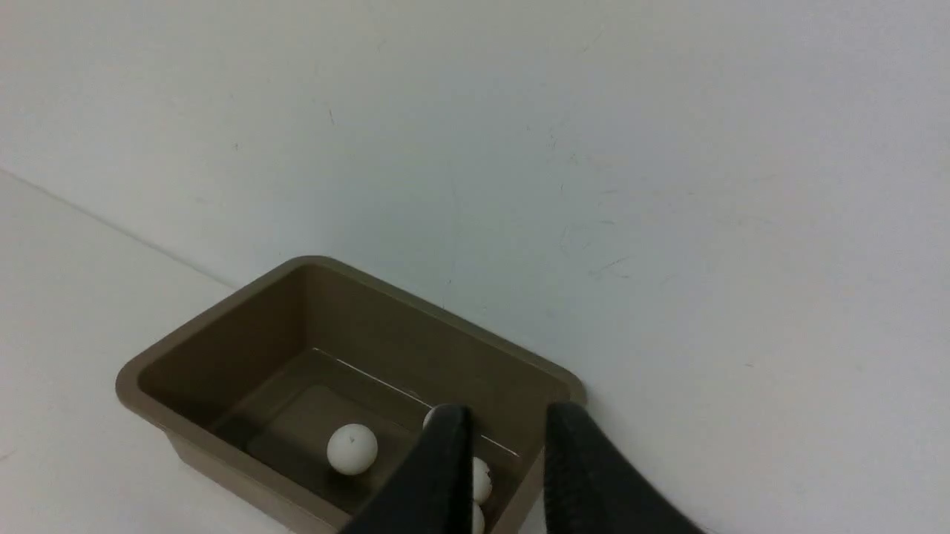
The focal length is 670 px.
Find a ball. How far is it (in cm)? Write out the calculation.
Position in the image: (351, 446)
Edge pixels: (333, 468), (370, 431)
Size in pixels = √((370 - 333)² + (468 - 431)²) = 52 px
Physical size ≈ 4.2 cm
Depth = focal length × physical size / size in pixels = 670 × 4.2 / 52 = 54.1 cm
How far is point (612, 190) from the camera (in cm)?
49.5
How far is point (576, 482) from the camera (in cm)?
8.9
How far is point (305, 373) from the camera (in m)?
0.65
